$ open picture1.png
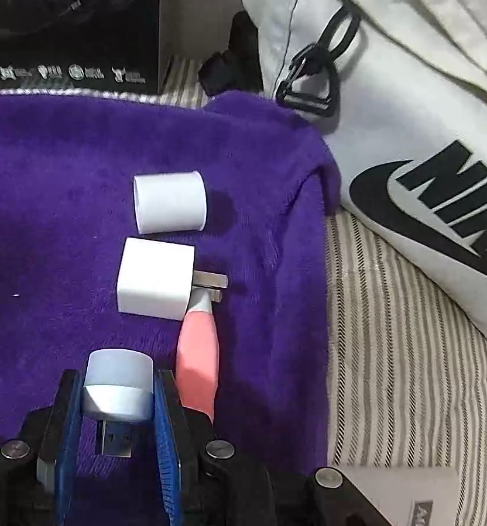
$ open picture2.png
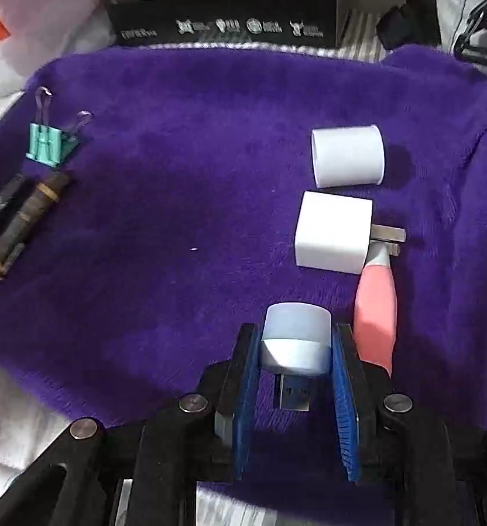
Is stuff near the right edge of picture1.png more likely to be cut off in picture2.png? yes
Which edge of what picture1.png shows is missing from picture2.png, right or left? right
